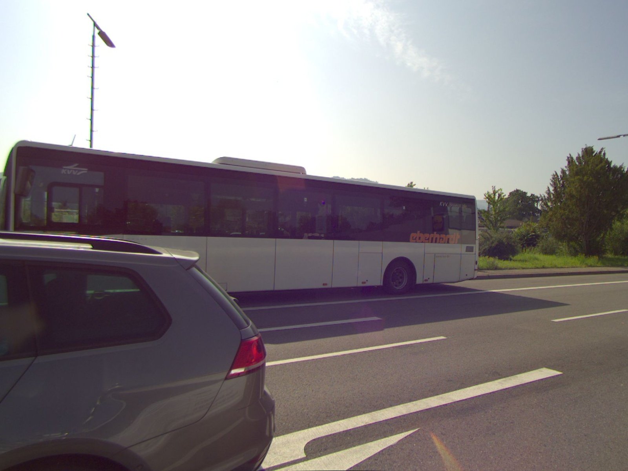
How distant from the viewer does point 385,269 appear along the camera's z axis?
10.5m

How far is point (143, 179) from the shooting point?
967 cm

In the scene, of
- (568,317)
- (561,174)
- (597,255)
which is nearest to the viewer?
(568,317)

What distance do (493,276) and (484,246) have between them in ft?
24.9

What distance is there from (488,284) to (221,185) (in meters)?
8.98

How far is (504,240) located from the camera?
2215cm

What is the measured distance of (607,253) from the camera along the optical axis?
27.7 meters

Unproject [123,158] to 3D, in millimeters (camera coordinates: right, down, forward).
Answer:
(-3582, -1394, 7604)

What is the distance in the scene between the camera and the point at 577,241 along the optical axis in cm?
2798

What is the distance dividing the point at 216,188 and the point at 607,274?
18466 mm

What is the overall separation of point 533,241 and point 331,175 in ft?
92.9

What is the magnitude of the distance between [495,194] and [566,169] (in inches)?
275

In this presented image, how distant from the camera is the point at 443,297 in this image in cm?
974

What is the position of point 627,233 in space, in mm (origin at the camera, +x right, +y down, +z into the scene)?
(25541, -178, 29729)

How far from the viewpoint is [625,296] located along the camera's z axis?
1021 cm

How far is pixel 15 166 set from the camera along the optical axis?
677 centimetres

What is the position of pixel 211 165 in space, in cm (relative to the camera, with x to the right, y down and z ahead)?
(-216, -142, 840)

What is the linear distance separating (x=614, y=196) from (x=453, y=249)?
2245cm

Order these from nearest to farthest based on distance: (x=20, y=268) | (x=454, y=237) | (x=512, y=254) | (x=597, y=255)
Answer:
(x=20, y=268) < (x=454, y=237) < (x=512, y=254) < (x=597, y=255)

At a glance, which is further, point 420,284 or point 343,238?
point 420,284

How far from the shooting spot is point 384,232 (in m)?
10.3

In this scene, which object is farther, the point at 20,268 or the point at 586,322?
the point at 586,322
